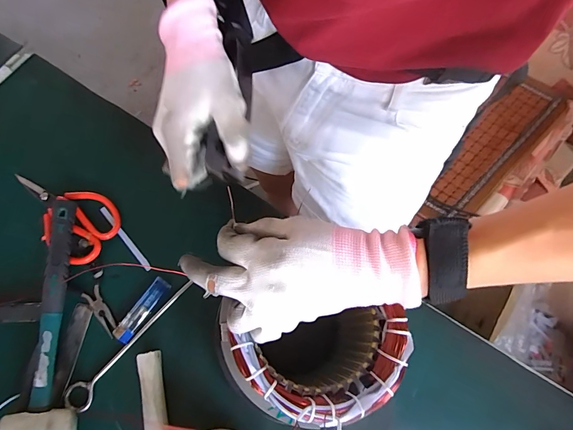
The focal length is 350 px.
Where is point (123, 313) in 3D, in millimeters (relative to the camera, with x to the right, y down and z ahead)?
(-199, 120, 399)

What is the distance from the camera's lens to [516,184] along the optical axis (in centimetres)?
74.7

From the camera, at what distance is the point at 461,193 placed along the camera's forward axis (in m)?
0.736

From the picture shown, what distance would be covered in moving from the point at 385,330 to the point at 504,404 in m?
0.264

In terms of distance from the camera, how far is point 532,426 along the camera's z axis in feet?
1.425

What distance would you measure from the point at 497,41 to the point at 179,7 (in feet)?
0.820

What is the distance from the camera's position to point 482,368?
45.0 centimetres

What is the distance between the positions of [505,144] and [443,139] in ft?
1.444

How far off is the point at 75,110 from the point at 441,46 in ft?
1.527

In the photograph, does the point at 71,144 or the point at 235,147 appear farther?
the point at 71,144

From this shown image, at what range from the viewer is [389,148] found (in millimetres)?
436

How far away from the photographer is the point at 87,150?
1.532 feet

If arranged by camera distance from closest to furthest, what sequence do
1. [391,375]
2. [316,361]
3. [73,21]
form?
1. [391,375]
2. [316,361]
3. [73,21]

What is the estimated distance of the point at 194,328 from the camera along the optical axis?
41.4 centimetres

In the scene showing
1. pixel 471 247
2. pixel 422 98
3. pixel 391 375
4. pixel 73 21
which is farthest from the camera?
pixel 73 21

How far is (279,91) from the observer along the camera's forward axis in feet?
1.350

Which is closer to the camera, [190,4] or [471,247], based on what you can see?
[471,247]

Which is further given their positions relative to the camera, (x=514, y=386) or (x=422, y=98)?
(x=514, y=386)

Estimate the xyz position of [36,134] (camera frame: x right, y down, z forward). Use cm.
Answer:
(-35.5, -11.5, 46.2)

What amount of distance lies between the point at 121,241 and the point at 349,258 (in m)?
0.319

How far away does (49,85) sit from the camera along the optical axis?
1.612ft

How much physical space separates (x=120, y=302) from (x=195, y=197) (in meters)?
0.199

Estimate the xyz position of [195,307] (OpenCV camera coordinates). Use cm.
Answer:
(-11.4, 11.6, 42.0)
